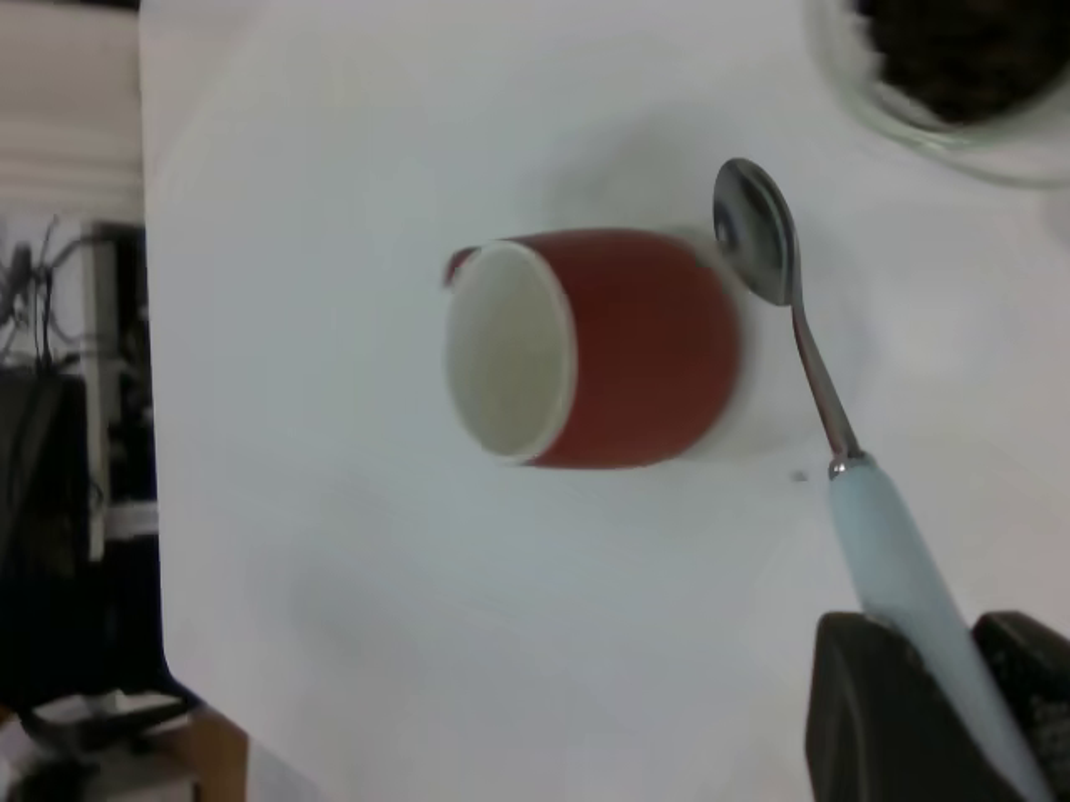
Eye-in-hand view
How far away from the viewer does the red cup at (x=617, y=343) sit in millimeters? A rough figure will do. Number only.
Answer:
342
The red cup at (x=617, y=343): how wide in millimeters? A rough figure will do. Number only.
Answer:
111
